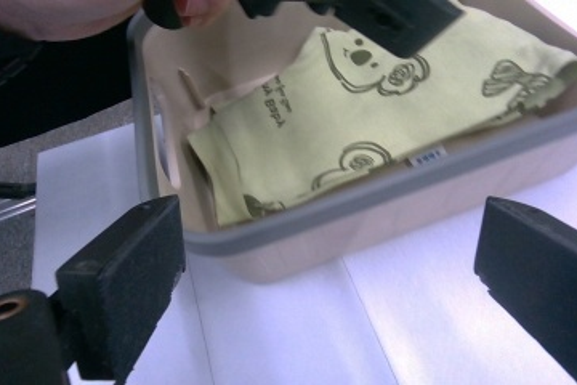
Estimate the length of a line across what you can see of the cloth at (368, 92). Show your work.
Physical size ≈ 22.9 cm
Endpoints: (200, 158), (523, 32)
Apparent size = sqrt((523 - 200)^2 + (158 - 32)^2) = 347 px
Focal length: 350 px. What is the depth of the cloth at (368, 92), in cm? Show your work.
Depth = focal length * physical size / apparent size = 350 * 22.9 / 347 = 23.1 cm
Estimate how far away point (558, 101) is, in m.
0.229
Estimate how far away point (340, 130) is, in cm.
22.6
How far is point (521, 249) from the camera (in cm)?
7.9
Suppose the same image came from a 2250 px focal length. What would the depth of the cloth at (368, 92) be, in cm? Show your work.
Depth = focal length * physical size / apparent size = 2250 * 22.9 / 347 = 148.5 cm
